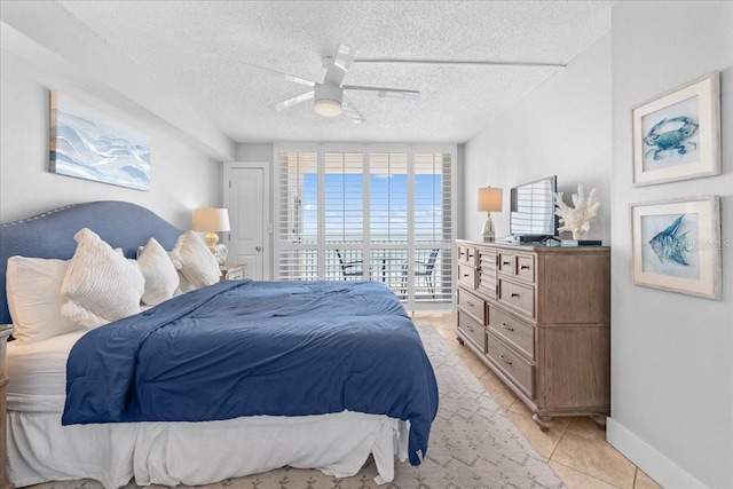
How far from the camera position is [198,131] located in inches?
158

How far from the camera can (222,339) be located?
1722mm

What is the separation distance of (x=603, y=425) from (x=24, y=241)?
12.0ft

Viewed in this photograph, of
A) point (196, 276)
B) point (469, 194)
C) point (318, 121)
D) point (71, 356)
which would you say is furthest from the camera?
point (469, 194)

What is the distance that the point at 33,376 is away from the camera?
1.70 meters

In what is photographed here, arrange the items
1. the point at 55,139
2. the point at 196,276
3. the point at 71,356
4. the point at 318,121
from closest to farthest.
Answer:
the point at 71,356, the point at 55,139, the point at 196,276, the point at 318,121

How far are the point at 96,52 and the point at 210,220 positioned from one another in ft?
6.75

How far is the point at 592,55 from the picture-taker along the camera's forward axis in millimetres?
2588

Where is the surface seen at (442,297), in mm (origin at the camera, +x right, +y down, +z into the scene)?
(1148, 794, 5320)

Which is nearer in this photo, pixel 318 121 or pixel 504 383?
pixel 504 383

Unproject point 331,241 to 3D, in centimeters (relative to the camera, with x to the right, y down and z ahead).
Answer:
(-52, -5, 529)

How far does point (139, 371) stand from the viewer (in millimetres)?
1657

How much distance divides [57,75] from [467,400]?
3.70m

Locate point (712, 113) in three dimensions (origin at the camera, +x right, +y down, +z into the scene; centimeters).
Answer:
(144, -54, 147)

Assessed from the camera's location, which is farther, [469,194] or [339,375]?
[469,194]

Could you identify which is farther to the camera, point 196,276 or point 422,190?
point 422,190

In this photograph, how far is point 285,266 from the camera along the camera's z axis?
5262 mm

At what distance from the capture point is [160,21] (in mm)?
2314

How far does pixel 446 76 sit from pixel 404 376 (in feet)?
8.49

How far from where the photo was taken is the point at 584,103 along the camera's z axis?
270 centimetres

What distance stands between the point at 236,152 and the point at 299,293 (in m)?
3.37

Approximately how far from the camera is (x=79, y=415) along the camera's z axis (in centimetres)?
161

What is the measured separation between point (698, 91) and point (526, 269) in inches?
50.2
